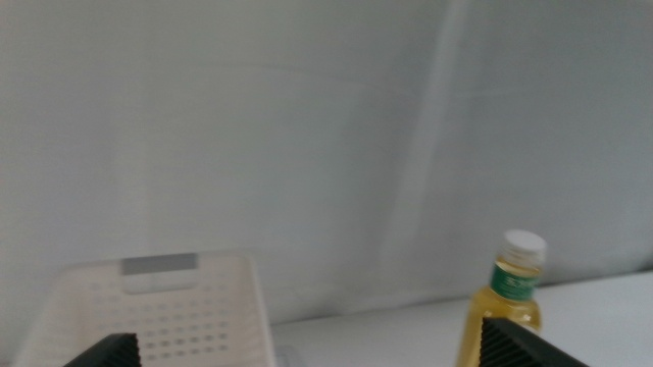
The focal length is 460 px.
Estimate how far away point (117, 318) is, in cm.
48.0
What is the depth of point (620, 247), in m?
0.702
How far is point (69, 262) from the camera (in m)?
0.484
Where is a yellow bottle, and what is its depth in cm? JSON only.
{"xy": [505, 307], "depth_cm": 39.3}
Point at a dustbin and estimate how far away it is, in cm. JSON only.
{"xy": [164, 307], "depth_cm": 49.2}
